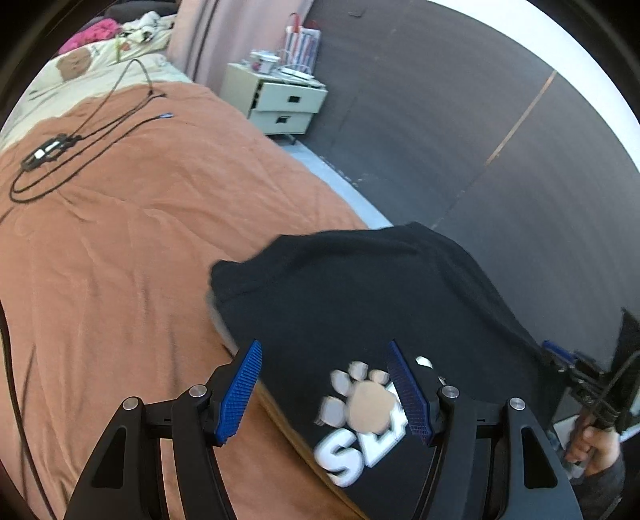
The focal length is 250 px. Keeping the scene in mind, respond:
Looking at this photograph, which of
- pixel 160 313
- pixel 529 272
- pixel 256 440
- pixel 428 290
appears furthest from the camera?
pixel 529 272

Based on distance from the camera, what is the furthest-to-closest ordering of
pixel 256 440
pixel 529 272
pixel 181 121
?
1. pixel 529 272
2. pixel 181 121
3. pixel 256 440

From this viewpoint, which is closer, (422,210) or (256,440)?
(256,440)

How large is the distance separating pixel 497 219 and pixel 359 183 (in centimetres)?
72.2

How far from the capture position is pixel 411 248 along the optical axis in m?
0.260

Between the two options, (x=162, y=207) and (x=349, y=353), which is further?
(x=162, y=207)

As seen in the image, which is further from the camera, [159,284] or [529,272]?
[529,272]

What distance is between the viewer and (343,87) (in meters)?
1.007

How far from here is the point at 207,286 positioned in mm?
211

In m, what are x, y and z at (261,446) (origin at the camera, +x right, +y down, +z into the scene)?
(-0.046, 0.130, 0.152)

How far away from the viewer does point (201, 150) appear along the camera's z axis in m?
0.282

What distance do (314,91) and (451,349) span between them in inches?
51.50

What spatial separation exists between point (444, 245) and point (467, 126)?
33.43 inches

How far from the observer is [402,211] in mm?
1130

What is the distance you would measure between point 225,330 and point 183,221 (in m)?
0.158

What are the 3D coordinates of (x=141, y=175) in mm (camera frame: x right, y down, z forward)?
(-229, -128, 233)

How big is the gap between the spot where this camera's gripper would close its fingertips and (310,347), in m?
0.028

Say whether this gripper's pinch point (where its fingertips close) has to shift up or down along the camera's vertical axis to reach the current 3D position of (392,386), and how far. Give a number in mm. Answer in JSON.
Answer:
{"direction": "down", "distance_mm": 43}

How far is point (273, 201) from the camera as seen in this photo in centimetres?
30.4

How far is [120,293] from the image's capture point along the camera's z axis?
171 millimetres

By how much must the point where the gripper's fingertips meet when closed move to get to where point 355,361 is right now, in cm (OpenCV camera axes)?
(2.3, 2.3, 2.9)

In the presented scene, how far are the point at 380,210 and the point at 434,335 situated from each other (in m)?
1.105

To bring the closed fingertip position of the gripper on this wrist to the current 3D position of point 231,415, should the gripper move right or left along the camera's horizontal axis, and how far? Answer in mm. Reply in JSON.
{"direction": "left", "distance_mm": 30}

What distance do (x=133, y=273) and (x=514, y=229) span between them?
3.792 feet

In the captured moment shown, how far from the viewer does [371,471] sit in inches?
4.57

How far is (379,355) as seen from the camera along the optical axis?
169 millimetres

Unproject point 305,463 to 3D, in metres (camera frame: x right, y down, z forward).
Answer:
(-0.013, 0.148, 0.153)
